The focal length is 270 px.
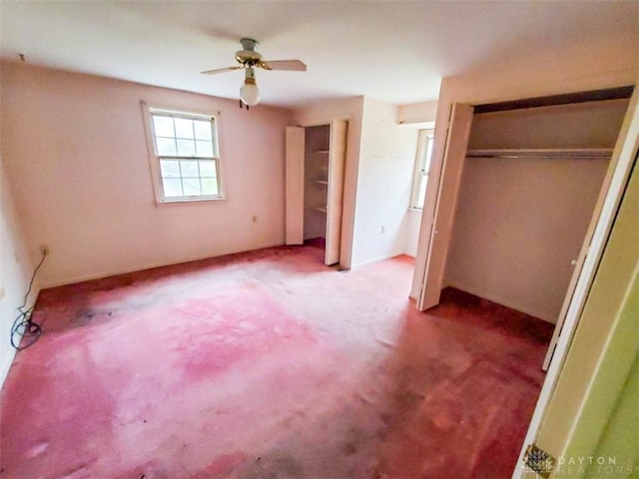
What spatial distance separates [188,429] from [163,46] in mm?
2709

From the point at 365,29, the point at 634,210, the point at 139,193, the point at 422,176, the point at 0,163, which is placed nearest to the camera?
the point at 634,210

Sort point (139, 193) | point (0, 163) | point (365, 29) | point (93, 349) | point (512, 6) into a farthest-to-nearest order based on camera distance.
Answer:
point (139, 193), point (0, 163), point (93, 349), point (365, 29), point (512, 6)

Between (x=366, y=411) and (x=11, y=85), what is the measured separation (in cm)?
425

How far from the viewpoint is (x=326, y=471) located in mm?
1382

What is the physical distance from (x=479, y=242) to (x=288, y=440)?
2.88 m

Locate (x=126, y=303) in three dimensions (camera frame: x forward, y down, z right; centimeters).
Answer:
(286, 68, -205)

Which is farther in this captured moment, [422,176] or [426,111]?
[422,176]

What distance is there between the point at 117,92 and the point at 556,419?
4299mm

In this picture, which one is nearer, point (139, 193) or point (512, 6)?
point (512, 6)

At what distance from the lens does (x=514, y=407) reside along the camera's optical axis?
178 cm

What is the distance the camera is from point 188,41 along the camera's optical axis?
200 cm

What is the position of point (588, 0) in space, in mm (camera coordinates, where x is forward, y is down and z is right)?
(1336, -1185, 1333)

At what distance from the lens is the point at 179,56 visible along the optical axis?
7.54ft

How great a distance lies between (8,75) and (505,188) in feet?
16.7

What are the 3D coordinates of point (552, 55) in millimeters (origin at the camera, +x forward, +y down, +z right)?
(1922, -1313, 1661)

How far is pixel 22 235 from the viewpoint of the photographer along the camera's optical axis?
9.23ft

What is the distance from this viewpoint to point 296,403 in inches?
69.5

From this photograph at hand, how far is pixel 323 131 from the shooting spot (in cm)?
498

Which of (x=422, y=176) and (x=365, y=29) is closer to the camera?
(x=365, y=29)

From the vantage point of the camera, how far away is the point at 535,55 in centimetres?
197

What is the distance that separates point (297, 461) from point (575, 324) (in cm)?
148

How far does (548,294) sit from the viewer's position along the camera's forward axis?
2756 mm
